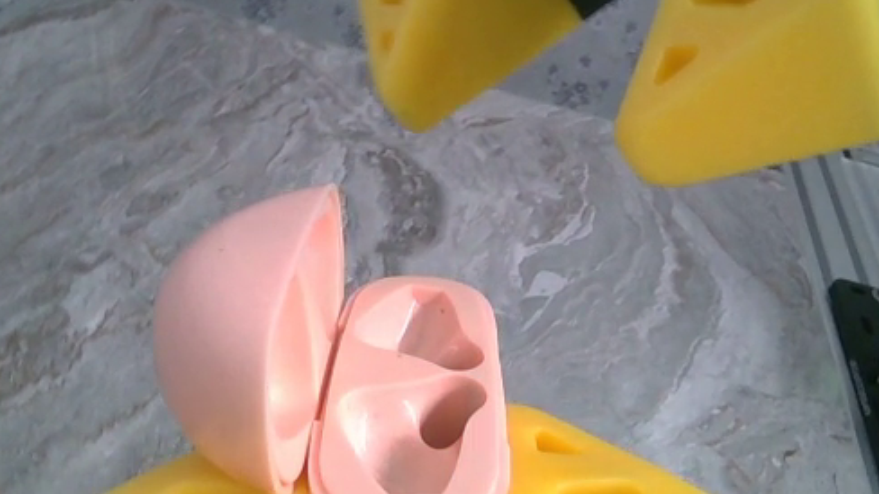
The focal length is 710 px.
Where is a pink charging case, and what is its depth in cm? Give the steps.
Pixel: (377, 393)
Edges: (178, 421), (503, 395)
Apparent span = √((503 - 178)² + (421 - 395)²) = 326 px
Physical span ≈ 3.5 cm
Distance from the camera = focal length · physical span / apparent span = 710 · 3.5 / 326 = 7.6 cm
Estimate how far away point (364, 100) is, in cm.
62.2
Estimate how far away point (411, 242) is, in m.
0.499
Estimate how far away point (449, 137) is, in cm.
59.9
